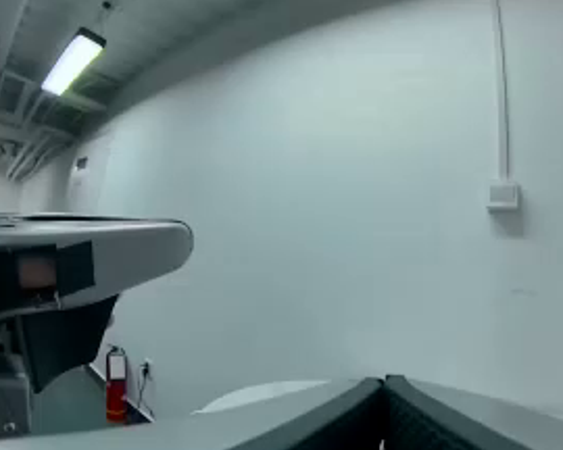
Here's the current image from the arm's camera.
How far away from the viewer does pixel x=357, y=57 sit?
[A] 29.2 inches
[B] 45.3 inches
Answer:
B
Is it the case that pixel x=480, y=82 is closer to the camera than pixel x=267, y=284?
[A] Yes
[B] No
Answer:
A
Going by depth from the camera, is pixel x=272, y=163 the nearer one relative to pixel x=543, y=42?
[A] Yes
[B] No
Answer:
B
